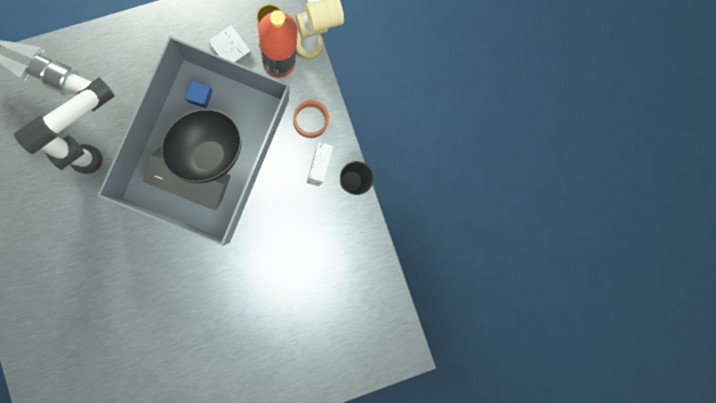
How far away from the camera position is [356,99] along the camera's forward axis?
7.697 feet

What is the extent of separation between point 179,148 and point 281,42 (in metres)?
0.367

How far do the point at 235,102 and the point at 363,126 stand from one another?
3.414 feet

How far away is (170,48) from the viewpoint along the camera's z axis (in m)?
1.215

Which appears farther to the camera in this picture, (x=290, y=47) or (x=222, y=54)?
(x=222, y=54)

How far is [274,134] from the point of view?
1364 millimetres

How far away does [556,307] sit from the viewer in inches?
95.78

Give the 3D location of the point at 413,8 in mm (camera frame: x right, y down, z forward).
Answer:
(251, -872, 2398)

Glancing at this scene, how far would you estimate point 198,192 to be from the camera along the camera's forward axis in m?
1.279

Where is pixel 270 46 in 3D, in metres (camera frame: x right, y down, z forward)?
(-0.194, -0.342, 1.149)

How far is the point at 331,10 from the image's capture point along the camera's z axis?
3.336ft

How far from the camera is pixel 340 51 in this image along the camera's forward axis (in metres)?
2.344

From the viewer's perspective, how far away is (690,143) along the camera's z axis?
2550mm

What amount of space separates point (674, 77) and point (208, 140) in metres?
2.252

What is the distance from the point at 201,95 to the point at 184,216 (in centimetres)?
31.0

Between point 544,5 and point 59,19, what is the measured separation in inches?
85.21

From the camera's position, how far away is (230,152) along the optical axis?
1271 millimetres

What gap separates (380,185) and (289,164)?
1003mm

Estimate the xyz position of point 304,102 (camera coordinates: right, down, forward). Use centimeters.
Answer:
(-13.8, -25.3, 134.6)

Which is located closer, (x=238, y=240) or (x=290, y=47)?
(x=290, y=47)
